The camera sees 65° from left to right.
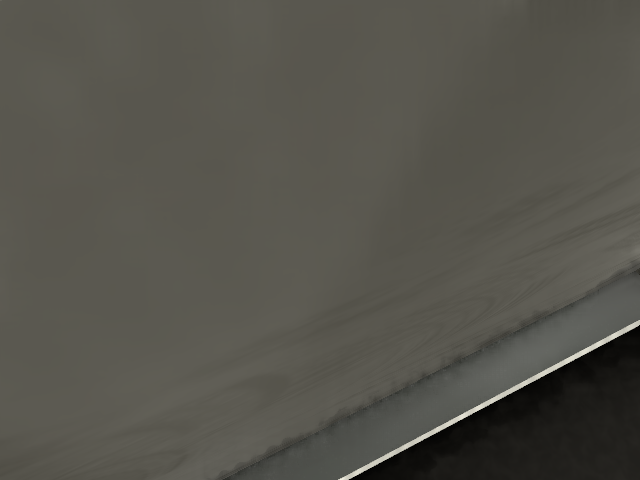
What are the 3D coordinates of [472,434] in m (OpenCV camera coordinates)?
(0.510, 0.651, 1.676)

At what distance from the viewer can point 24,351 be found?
33.5cm

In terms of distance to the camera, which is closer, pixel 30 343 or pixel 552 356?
pixel 30 343

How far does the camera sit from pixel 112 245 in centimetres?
27.9

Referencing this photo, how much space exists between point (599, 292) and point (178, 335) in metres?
1.881

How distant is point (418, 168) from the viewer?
1.206 ft

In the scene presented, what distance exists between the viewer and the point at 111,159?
0.224 metres

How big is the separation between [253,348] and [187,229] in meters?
0.291

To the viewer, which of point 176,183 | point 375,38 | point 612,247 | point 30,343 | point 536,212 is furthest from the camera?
point 612,247

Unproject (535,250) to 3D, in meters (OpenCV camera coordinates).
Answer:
(0.341, 0.017, 0.793)

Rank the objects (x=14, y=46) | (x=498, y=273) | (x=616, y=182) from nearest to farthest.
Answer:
(x=14, y=46) < (x=616, y=182) < (x=498, y=273)

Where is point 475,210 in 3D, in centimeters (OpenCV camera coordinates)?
(15.6, -3.0, 50.3)

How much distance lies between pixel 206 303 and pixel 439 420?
1.481 metres

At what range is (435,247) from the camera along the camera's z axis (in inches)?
21.52

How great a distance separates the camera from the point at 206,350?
495mm

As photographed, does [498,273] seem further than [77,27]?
Yes

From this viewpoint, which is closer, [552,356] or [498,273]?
[498,273]

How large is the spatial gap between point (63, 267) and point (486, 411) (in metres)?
1.698

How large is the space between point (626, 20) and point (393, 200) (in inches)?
7.56

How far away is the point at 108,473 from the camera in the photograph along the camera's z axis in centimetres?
76.9

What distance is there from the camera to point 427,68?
0.890 ft

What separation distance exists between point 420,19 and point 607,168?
1.491 feet

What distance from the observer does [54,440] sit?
0.519m
